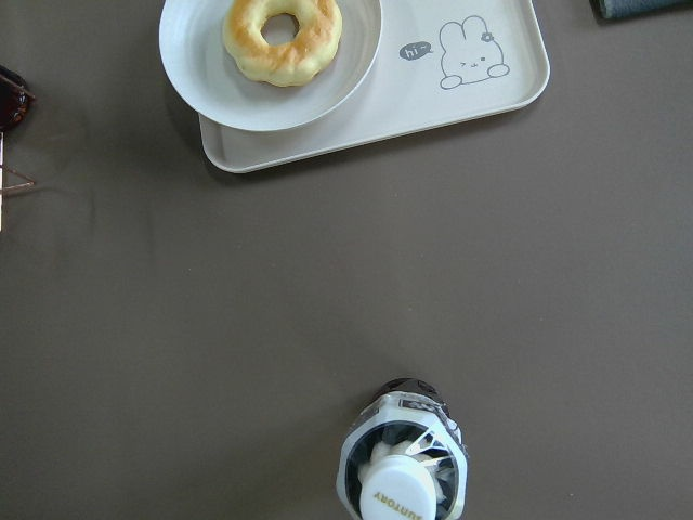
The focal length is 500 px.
Q1. Could you tell me how far apart the spot at (522, 373) and the spot at (557, 404) really are?
A) 7 cm
B) 3 cm
C) 16 cm
D) 2 cm
A1. B)

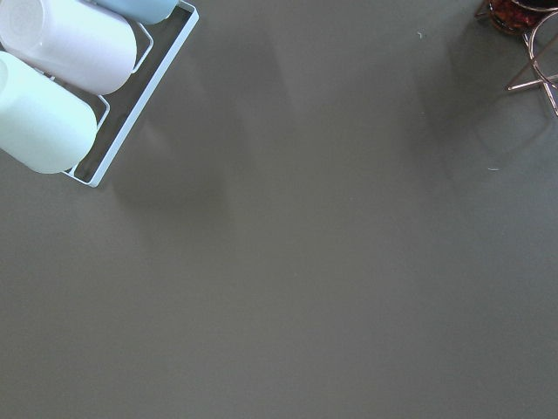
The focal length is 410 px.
Q2. Could you tell me how far apart the spot at (398, 306) and the spot at (131, 88) really are?
A) 36 cm
B) 24 cm
A2. A)

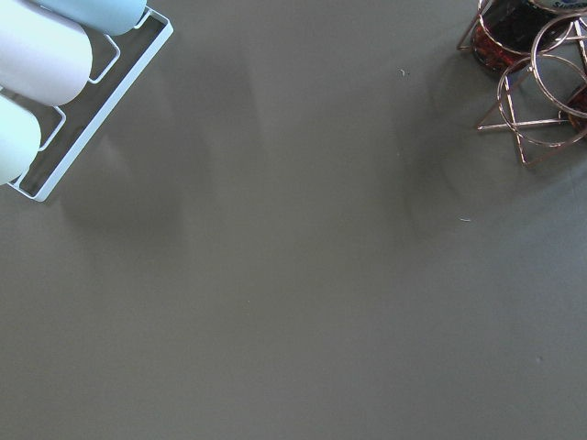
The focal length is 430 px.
Q3. Could you tell me how far apart the spot at (392, 112) and the spot at (404, 140) really are?
A) 2 cm
B) 3 cm
A3. B)

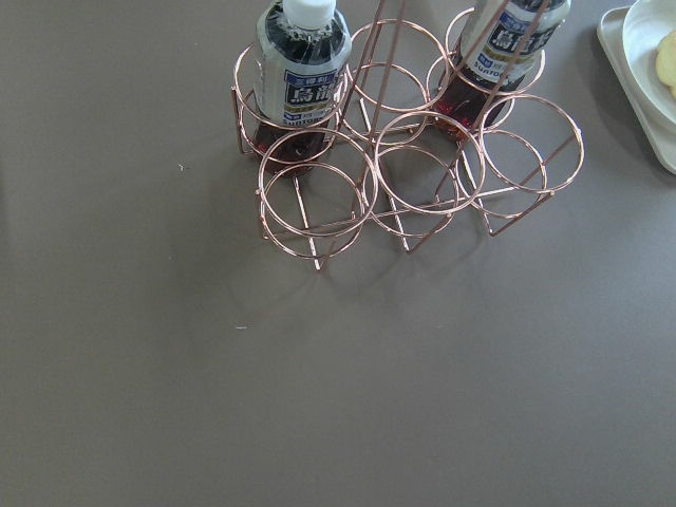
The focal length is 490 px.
Q4. Could you tell me how far apart the spot at (80, 451) and the spot at (508, 126) really are?
A) 51 cm
B) 90 cm
A4. A)

